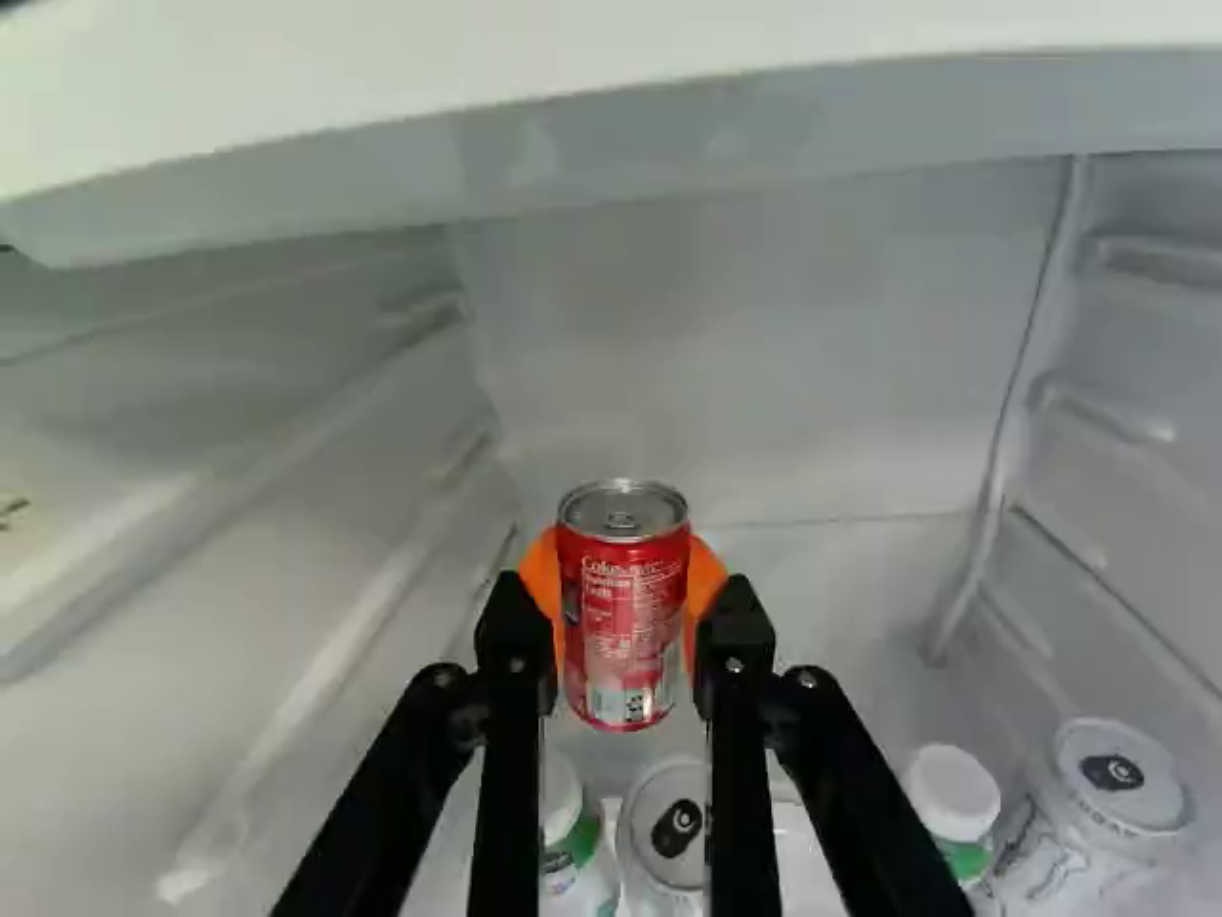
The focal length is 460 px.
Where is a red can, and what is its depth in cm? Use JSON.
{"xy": [621, 530], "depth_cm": 17.5}
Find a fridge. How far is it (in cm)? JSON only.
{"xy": [888, 304], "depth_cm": 29.0}
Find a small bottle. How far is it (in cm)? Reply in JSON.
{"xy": [951, 791], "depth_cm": 21.4}
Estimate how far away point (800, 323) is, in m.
0.300
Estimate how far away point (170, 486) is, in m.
0.125
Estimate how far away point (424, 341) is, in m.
0.259
